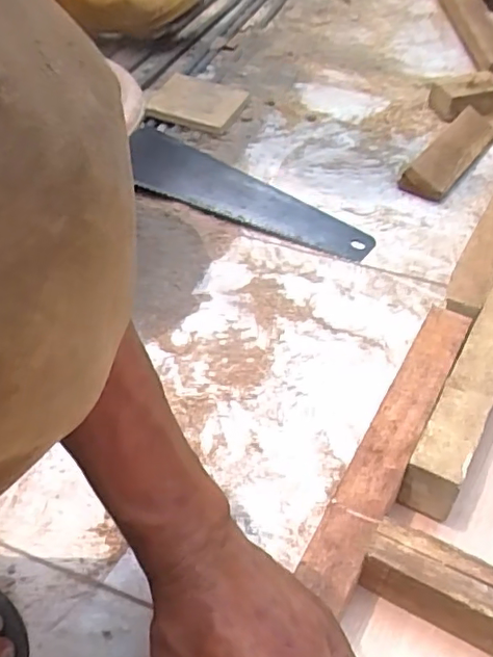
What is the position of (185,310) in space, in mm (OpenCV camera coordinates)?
(-62, -18, 617)

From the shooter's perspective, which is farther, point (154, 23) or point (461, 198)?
point (154, 23)

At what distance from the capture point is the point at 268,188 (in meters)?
0.742

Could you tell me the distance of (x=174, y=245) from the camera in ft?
2.256

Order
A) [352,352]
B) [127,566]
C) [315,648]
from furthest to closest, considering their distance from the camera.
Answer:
1. [352,352]
2. [127,566]
3. [315,648]

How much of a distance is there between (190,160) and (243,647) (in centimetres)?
61.1

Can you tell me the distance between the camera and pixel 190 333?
23.29 inches

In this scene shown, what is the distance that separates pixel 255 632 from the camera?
0.977 feet

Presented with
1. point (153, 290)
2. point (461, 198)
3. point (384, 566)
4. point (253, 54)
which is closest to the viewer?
point (384, 566)

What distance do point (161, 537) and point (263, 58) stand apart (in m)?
0.924

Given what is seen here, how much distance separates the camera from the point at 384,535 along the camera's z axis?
0.366m

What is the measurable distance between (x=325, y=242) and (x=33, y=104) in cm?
58.8

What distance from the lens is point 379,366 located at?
1.824ft

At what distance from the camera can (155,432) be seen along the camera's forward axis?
30.0 cm

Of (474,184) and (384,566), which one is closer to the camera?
(384,566)

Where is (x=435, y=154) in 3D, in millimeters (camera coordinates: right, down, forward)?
(236, -217, 754)

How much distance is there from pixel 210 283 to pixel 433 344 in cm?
26.0

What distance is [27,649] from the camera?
395 mm

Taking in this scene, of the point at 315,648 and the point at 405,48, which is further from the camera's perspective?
the point at 405,48

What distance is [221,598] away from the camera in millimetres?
307

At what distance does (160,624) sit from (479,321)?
1.085 ft

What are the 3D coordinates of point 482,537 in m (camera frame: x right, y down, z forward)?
(0.170, 0.151, 0.419)

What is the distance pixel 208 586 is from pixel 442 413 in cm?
21.3
